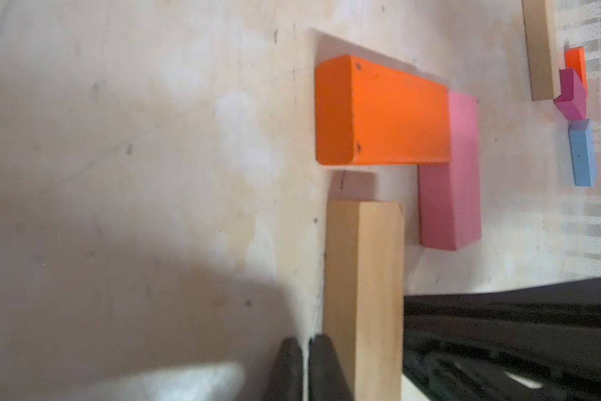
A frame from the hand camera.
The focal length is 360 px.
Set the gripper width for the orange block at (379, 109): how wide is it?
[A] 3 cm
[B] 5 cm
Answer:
[A] 3 cm
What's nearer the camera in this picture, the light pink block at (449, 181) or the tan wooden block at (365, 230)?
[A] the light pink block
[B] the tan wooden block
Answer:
[B] the tan wooden block
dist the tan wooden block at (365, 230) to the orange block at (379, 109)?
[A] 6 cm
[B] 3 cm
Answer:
[B] 3 cm
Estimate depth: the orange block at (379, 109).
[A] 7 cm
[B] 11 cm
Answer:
[B] 11 cm
